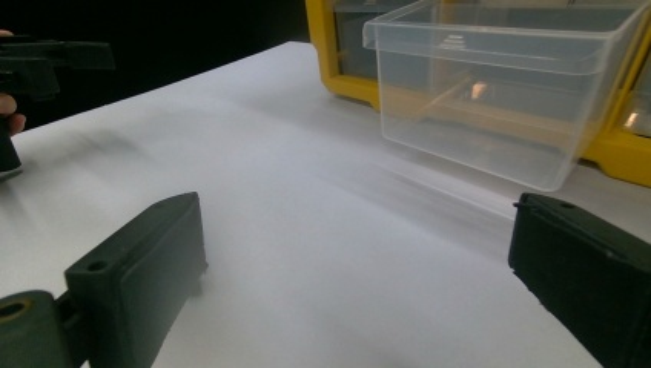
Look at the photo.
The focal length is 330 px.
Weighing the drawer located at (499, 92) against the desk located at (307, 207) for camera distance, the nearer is the drawer.
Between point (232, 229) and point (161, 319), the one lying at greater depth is point (232, 229).
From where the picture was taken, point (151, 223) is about 7.4 cm away.
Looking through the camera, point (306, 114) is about 35.0 cm away.
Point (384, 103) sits 22.3 cm from the camera.
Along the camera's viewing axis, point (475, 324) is 14.7 cm out.
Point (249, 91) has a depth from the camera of 42.9 cm.
